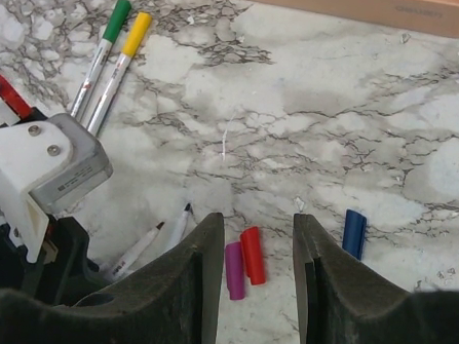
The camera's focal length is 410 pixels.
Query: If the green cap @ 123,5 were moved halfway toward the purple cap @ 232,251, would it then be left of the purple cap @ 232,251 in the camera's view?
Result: yes
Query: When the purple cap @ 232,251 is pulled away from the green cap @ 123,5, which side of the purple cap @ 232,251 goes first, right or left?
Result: right
